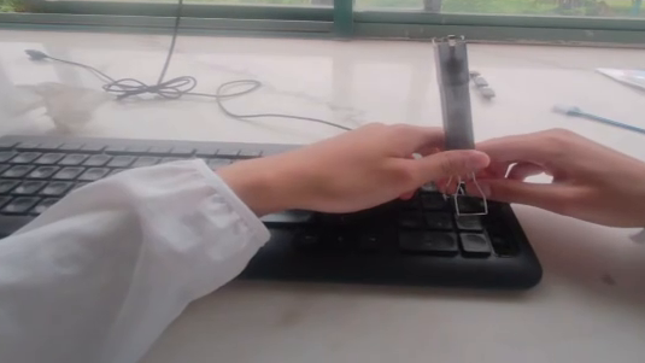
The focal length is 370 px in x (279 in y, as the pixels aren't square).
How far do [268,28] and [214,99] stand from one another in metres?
0.43

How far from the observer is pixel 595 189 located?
215 mm

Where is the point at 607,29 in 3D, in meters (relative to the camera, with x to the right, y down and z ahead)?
(0.617, -0.419, 0.671)

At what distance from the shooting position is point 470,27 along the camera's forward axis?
70.5 cm

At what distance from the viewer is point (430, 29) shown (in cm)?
71.0

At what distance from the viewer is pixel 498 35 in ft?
2.33

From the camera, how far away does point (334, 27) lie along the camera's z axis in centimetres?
71.2

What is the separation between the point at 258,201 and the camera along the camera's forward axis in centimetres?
20.3

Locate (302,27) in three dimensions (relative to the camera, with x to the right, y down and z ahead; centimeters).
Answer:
(-5.0, -44.2, 75.0)

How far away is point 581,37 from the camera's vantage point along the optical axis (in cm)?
70.2

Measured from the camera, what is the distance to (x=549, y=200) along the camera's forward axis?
22.6 centimetres

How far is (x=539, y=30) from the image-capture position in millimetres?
698

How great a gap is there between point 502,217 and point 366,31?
628 millimetres

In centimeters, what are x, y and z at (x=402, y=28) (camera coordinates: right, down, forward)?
(17.0, -42.6, 71.5)
